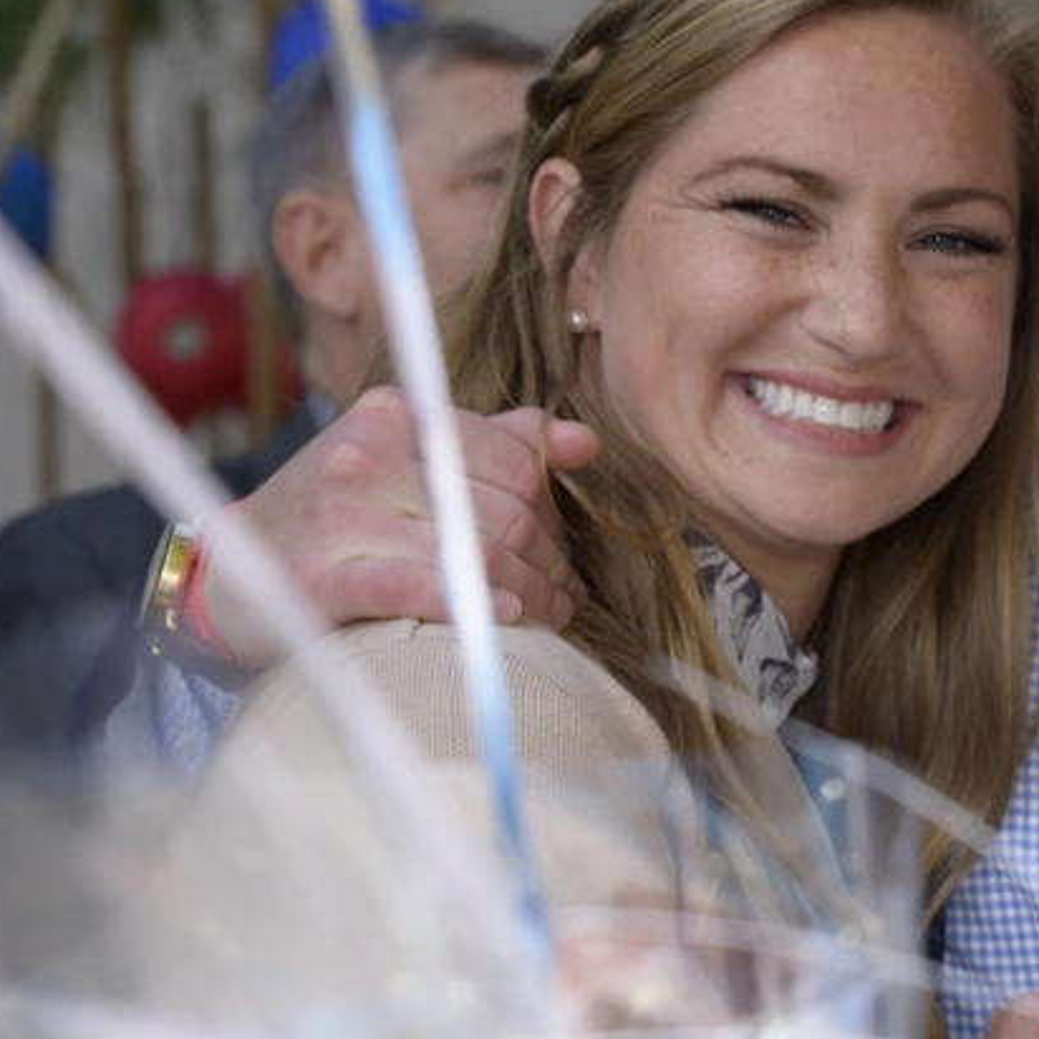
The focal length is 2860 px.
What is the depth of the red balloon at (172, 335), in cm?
414.5
